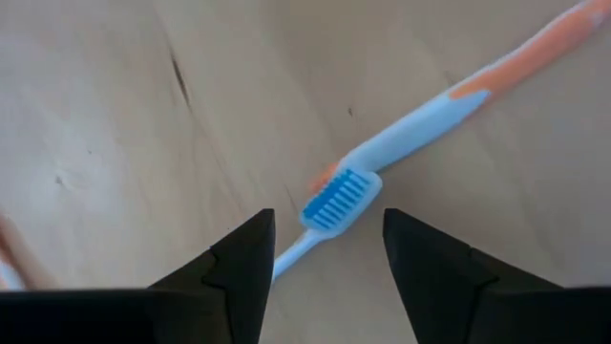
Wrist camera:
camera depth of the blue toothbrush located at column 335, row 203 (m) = 0.110
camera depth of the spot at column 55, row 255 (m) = 0.161
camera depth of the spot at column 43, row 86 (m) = 0.165
